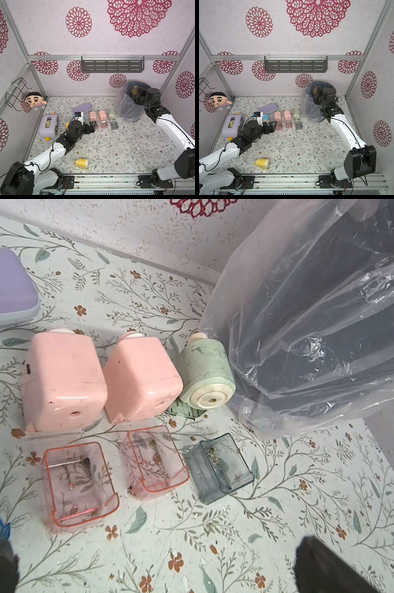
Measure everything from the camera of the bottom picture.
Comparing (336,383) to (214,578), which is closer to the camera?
(214,578)

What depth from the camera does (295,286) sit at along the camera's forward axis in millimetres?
321

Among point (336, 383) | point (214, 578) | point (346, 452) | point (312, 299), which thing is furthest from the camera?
point (346, 452)

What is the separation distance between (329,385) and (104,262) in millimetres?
345

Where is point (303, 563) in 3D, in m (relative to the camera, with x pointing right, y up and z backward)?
(0.033, -0.050, -0.101)

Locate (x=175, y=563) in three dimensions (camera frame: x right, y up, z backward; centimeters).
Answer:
(-2.2, -14.4, -27.9)

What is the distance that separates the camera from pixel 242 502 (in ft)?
1.180

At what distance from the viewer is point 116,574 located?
0.803 ft

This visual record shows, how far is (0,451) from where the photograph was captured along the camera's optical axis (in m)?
0.234

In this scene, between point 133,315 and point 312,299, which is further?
point 133,315

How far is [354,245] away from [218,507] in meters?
0.278

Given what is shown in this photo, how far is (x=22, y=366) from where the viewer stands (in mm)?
279

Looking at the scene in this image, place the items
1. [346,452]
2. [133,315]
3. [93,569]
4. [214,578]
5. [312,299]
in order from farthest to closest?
1. [346,452]
2. [133,315]
3. [312,299]
4. [214,578]
5. [93,569]

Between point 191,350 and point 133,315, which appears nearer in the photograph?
point 191,350

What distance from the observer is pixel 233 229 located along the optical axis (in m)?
0.561

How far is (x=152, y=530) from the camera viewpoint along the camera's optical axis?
0.281 meters

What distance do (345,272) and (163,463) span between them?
25.0 cm

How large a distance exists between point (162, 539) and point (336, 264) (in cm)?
29.5

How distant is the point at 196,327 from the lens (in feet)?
1.584

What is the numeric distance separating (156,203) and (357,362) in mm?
377

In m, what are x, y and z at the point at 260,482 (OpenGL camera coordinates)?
(0.077, -0.102, -0.394)

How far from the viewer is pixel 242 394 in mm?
400

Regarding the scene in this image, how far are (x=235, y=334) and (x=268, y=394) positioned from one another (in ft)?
0.272
